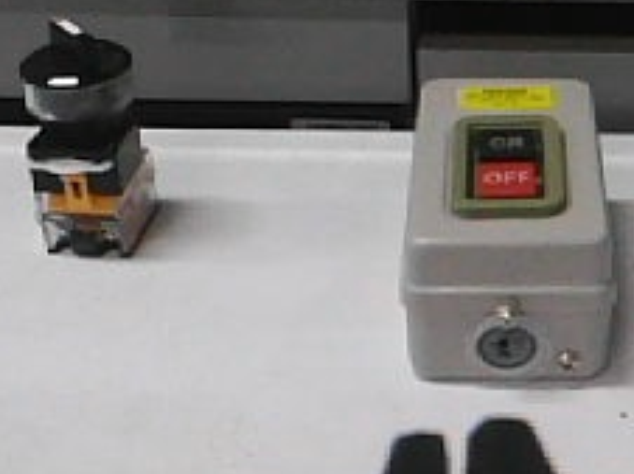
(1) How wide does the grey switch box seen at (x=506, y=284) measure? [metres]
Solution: Close to 0.055 m.
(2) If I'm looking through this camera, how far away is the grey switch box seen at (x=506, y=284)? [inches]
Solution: It's about 14.8 in away.
